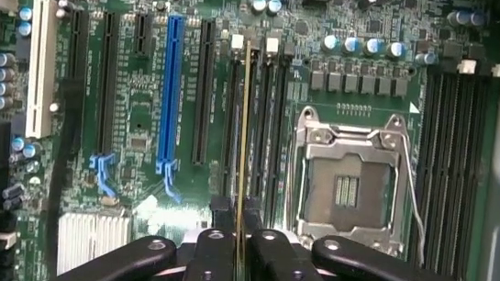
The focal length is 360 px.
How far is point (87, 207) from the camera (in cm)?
23.7
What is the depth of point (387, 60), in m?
0.228
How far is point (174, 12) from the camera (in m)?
0.230
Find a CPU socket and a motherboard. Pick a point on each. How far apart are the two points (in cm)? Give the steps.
CPU socket: at (351, 184), depth ≈ 22.9 cm
Motherboard: at (188, 79), depth ≈ 23.1 cm
Offset across the image ≈ 12.4 cm
Depth offset = 23.1 − 22.9 = 0.2 cm
Straight-line distance = √(offset across the image² + depth offset²) = √(12.4² + 0.2²) = 12.4 cm
